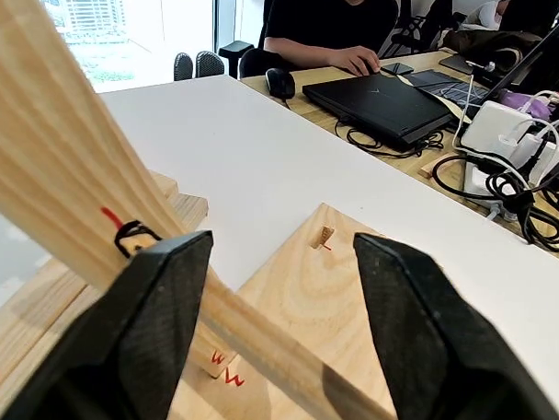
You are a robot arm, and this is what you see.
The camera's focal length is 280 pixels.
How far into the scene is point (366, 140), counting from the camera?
47 centimetres
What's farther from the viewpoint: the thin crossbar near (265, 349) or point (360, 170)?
Point (360, 170)
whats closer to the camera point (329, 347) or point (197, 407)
Point (197, 407)
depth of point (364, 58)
79 centimetres
